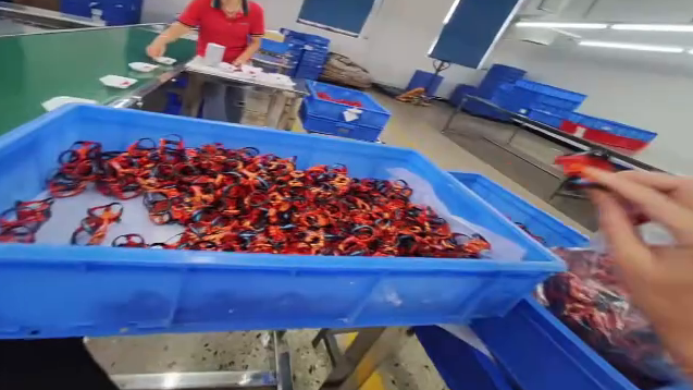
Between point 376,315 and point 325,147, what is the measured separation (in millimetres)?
369

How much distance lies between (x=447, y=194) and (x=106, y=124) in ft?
2.002

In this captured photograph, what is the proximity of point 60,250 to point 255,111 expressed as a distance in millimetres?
3157

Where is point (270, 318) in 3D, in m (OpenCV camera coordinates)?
(-0.084, 0.168, 0.402)

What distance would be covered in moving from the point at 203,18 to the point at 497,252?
6.083 ft

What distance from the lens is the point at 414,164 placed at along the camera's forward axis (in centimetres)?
71.1

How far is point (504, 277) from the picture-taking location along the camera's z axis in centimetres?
43.3

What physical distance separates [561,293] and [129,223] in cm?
64.5

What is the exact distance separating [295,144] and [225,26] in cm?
146.8

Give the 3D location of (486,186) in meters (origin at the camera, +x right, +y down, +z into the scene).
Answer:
(0.418, -0.048, 1.087)

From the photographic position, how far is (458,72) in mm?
7419

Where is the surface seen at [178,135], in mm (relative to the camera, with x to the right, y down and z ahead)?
(-300, -139, 565)

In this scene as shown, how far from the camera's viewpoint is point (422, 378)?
120.9 centimetres

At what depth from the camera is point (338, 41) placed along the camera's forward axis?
6.334m

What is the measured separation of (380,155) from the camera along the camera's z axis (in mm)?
718

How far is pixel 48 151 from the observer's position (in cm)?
45.5

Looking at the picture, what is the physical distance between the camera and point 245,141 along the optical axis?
0.591 metres

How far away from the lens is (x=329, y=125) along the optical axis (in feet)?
5.454
